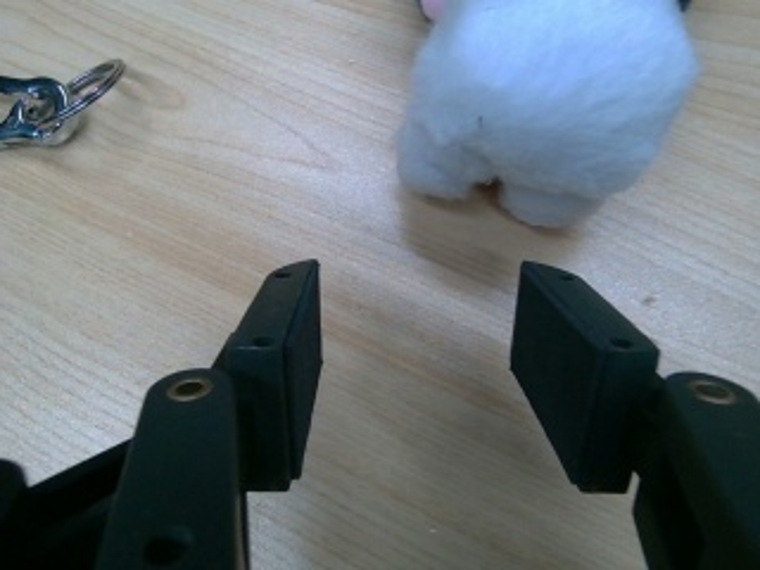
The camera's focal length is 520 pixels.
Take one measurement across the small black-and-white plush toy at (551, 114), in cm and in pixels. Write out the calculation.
Physical size ≈ 5.0 cm
Edges: (407, 114), (675, 114)
Apparent size = 675 - 407 = 268 px
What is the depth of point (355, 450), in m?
0.12
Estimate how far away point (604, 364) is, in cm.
7.0
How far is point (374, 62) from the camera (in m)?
0.15
